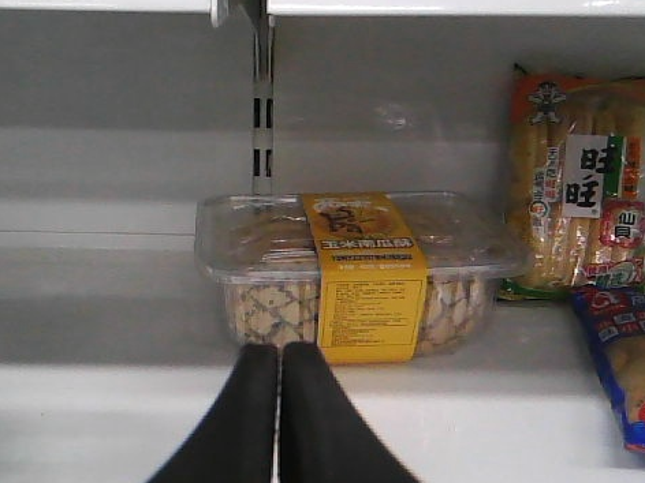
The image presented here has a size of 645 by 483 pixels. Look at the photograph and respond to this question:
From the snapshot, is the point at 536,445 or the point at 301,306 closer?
the point at 536,445

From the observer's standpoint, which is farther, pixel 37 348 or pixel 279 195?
pixel 279 195

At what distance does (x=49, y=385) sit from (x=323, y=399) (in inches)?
17.14

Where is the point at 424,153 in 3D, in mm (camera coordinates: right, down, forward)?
(96, -84, 647)

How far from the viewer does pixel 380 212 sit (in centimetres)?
54.3

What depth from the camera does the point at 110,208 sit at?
2.189 feet

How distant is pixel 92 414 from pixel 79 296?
17.0 cm

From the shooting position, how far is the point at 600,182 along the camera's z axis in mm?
590

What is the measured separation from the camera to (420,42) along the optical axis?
23.76 inches

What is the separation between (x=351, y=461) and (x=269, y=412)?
0.052 feet

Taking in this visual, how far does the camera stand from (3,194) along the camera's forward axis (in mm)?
658

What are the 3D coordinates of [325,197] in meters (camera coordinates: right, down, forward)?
(0.003, -0.037, 0.572)

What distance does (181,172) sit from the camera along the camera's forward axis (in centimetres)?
65.4

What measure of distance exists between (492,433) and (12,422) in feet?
1.02

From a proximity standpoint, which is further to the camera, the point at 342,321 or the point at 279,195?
the point at 279,195

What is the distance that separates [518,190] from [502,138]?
61 millimetres

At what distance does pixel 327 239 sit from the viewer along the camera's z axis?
491 millimetres

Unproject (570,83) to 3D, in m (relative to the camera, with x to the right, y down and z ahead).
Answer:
(0.210, -0.135, 0.591)

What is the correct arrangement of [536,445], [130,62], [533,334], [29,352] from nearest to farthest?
[536,445] → [29,352] → [533,334] → [130,62]

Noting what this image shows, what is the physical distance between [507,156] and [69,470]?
46.1 centimetres

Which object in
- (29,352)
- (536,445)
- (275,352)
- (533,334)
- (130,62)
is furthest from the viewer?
(130,62)

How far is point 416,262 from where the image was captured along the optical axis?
46.7cm

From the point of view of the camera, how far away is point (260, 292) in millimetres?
472
